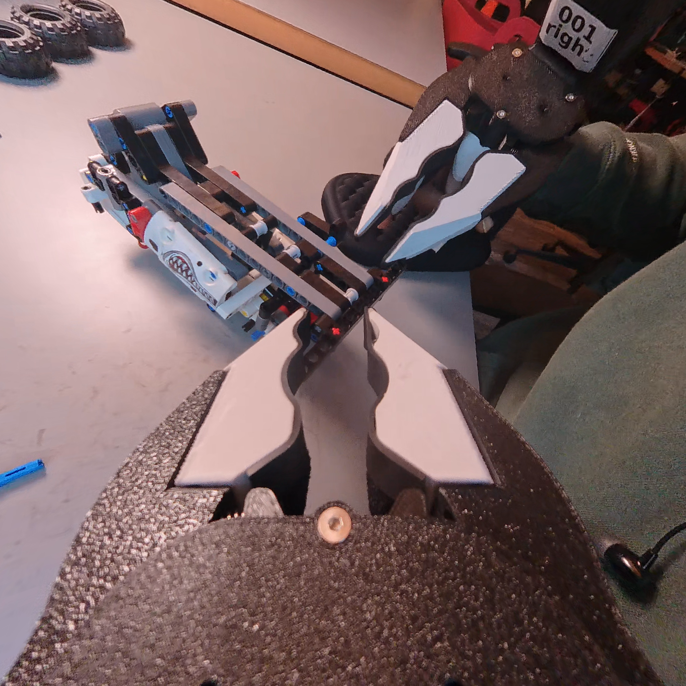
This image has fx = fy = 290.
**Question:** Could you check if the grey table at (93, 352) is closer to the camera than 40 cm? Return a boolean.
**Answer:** true

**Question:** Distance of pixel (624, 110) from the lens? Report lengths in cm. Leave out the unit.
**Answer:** 260.6

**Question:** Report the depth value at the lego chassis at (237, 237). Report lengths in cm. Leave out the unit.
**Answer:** 14.7

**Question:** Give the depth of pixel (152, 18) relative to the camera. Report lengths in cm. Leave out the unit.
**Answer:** 39.0

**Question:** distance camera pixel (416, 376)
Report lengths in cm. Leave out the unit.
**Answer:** 9.3

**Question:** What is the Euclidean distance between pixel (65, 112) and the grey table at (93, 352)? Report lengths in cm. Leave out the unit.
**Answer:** 25.4

